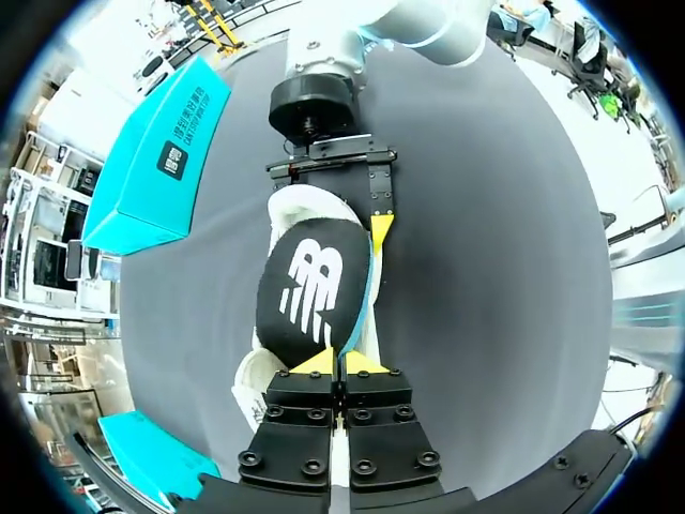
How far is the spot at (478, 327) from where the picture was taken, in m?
0.195 meters.
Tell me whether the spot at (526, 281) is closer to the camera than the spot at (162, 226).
Yes.
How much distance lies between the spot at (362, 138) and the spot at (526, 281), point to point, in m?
0.230 meters.
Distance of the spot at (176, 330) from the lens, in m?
0.281 meters.
